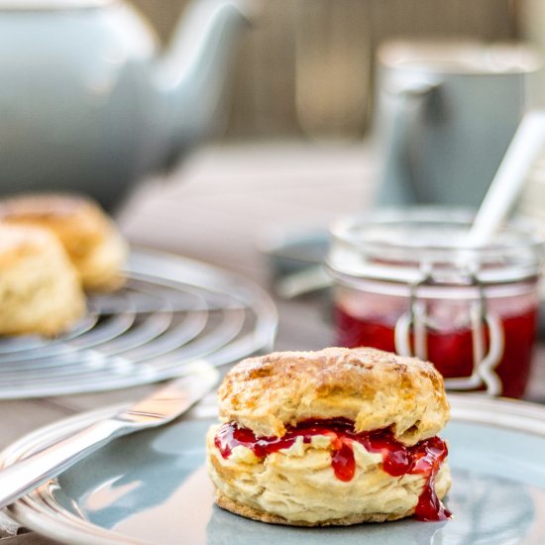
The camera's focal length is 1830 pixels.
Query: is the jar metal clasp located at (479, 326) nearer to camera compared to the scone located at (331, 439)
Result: Nope
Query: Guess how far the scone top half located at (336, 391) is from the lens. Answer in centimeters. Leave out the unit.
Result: 49.9
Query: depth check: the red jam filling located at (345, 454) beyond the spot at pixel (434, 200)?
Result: Nope
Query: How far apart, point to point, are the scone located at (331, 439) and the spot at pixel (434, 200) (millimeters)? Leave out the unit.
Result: 363
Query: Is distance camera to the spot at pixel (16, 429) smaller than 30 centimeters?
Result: Nope
